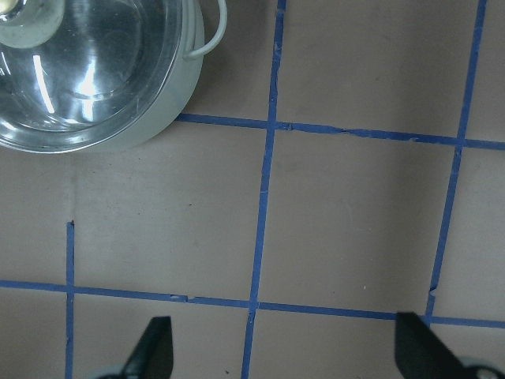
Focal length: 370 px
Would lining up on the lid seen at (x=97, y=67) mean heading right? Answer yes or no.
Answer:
no
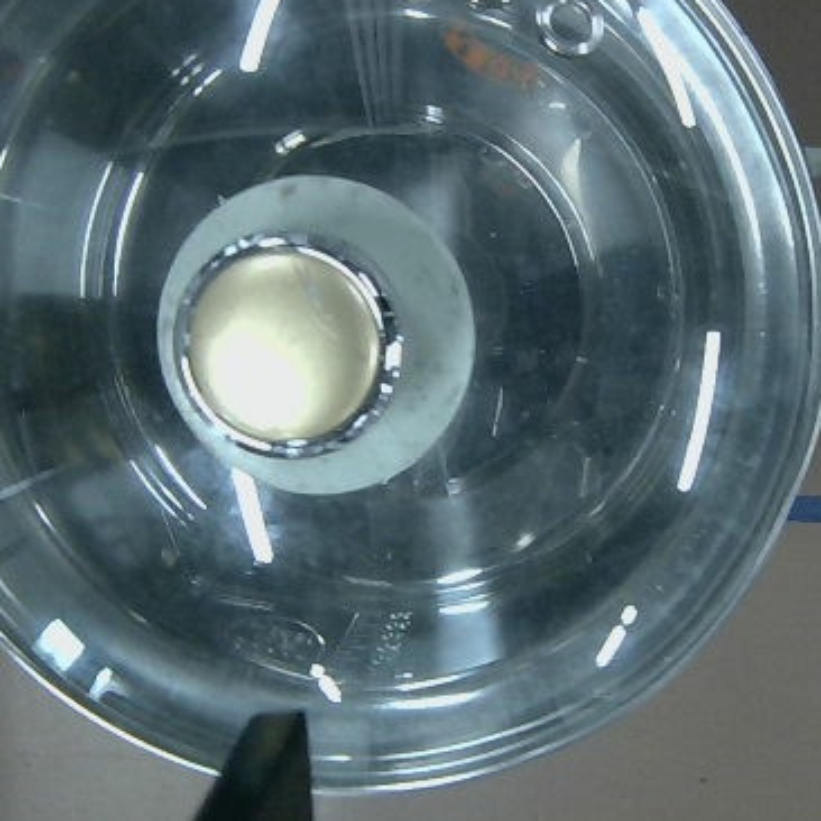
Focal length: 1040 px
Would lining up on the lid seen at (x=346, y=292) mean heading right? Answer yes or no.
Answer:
no
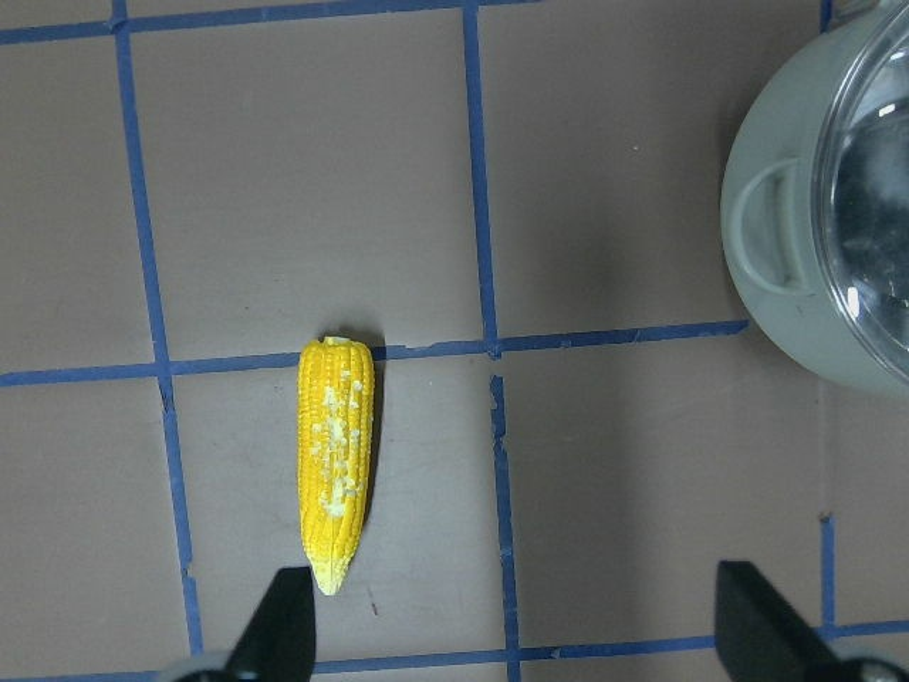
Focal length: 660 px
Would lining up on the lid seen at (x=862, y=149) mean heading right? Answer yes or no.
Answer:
yes
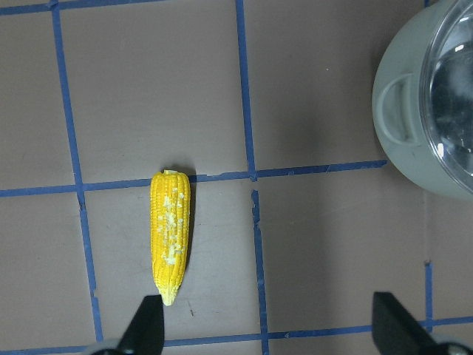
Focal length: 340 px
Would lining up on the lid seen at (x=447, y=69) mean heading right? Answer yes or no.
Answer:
yes
